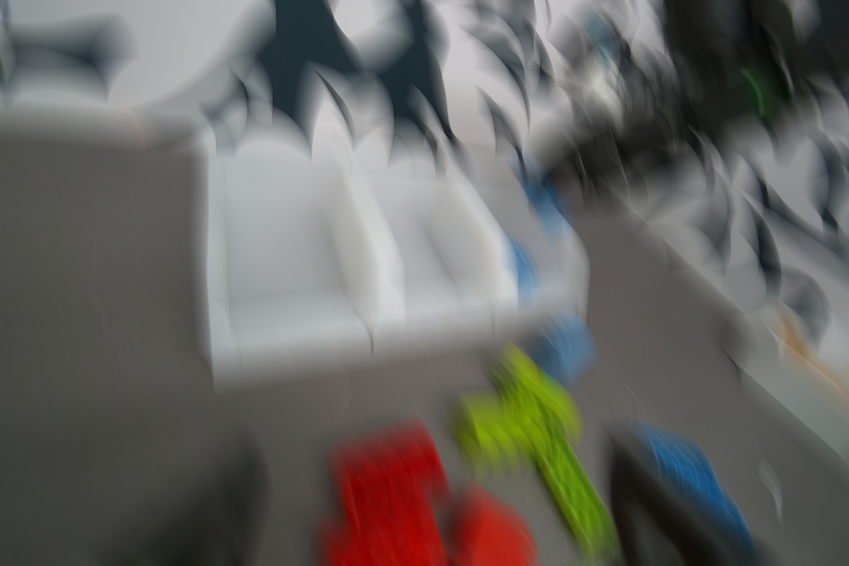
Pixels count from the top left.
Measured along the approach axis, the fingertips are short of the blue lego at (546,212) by 0.31m.
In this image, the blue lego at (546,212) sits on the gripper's right.
